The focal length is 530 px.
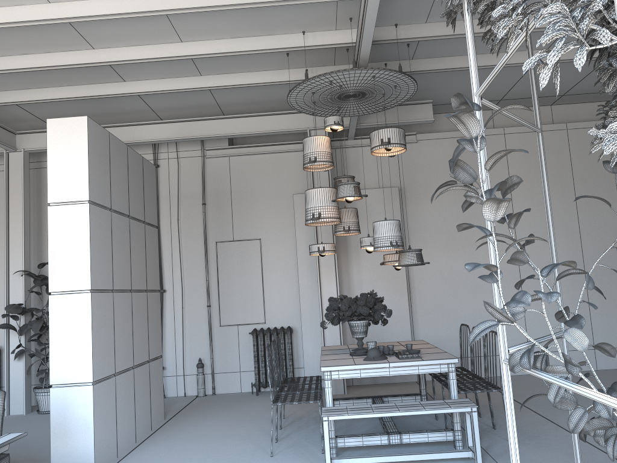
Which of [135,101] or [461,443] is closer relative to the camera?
[461,443]

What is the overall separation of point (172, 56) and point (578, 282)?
265 inches

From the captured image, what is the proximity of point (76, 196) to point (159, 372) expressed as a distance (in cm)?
268

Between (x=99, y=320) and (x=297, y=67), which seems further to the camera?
(x=297, y=67)

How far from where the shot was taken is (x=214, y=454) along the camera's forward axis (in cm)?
507

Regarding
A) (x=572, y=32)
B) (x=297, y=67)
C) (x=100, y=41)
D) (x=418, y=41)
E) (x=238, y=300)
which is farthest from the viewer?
(x=238, y=300)

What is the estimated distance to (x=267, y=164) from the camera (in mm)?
8620

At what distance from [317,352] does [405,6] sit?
497 cm

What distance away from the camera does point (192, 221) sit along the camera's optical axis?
8.56 meters

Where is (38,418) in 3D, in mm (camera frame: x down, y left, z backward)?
(2558, 3707, -7329)

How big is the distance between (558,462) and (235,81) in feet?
17.9

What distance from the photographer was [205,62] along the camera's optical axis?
6.53 metres

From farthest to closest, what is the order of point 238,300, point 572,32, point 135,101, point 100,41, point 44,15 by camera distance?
point 238,300, point 135,101, point 100,41, point 44,15, point 572,32

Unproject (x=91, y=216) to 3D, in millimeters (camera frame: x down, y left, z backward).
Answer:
(-143, 2013, -4965)

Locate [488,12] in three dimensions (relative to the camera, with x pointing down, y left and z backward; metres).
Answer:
(-0.86, -0.71, -2.11)

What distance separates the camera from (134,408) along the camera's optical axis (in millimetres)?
5678

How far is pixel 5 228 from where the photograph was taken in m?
7.92

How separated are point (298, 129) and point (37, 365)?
216 inches

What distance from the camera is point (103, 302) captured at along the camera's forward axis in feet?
16.7

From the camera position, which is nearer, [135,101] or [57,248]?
[57,248]

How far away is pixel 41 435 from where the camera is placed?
630 cm

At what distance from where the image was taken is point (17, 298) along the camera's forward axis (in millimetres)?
7858

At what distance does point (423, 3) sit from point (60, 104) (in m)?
5.14
